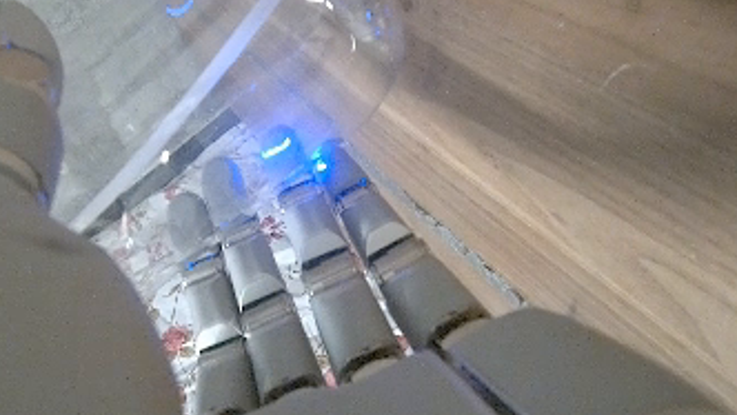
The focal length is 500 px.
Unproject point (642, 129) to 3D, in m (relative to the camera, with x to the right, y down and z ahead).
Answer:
(0.069, -0.017, 0.149)

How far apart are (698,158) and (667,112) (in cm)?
1.3

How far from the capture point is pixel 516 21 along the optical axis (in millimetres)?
164

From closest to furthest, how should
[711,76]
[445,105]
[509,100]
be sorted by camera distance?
[711,76], [509,100], [445,105]

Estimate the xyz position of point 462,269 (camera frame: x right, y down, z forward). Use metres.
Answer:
(0.058, 0.039, 0.337)

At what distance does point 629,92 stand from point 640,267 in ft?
0.211

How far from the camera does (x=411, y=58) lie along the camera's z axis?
22.8cm

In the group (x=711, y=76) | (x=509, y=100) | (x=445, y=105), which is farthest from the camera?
(x=445, y=105)

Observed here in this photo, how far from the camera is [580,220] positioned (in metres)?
0.196

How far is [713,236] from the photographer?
150 mm

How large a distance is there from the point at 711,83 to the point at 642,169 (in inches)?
1.36

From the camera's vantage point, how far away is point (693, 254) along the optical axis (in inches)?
6.31

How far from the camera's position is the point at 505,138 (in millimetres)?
206

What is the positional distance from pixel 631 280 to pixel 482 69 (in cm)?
8.6

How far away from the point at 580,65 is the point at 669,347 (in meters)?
0.105

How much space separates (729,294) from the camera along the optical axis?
0.518 feet

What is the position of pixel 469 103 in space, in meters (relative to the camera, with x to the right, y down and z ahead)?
(0.037, -0.036, 0.212)

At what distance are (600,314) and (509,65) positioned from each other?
0.107 m

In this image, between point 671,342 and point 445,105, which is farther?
point 445,105

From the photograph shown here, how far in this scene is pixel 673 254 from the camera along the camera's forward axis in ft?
0.547

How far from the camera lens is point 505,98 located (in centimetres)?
19.1

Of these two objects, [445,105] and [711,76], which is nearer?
[711,76]
